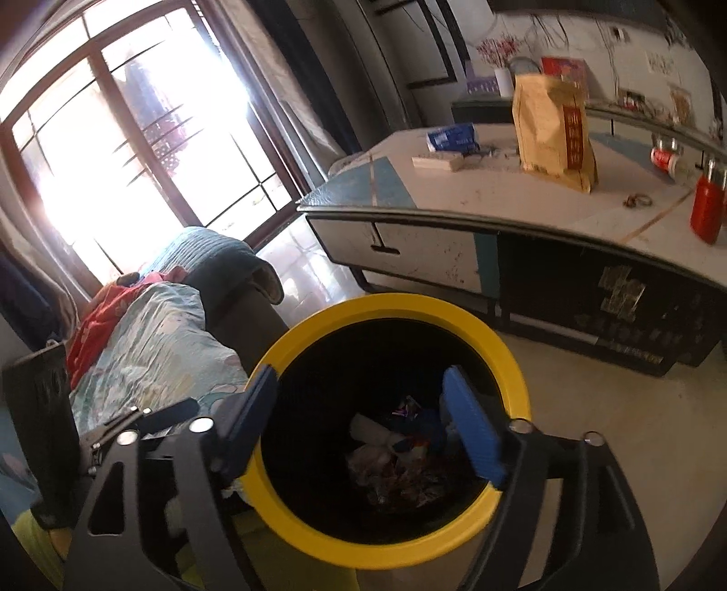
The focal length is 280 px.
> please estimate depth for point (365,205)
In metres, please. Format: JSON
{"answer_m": 0.716}
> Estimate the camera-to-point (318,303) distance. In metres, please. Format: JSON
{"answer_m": 1.242}
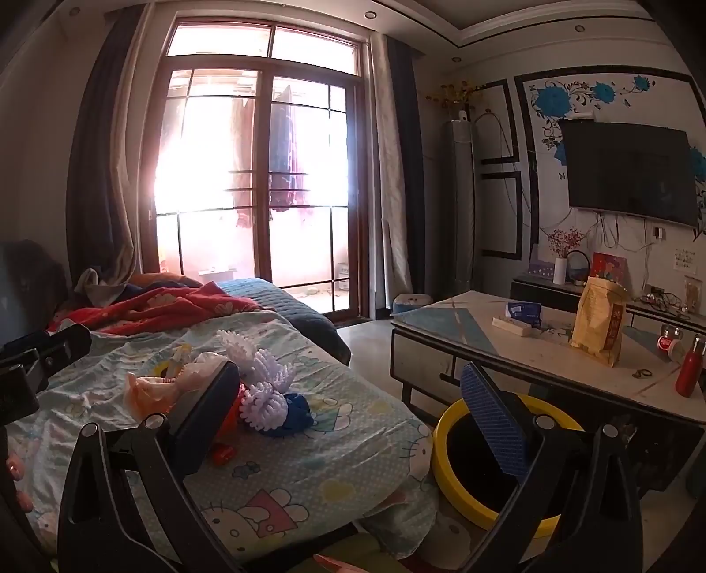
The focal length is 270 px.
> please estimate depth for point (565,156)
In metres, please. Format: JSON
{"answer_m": 1.472}
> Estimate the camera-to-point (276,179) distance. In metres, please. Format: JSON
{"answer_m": 1.828}
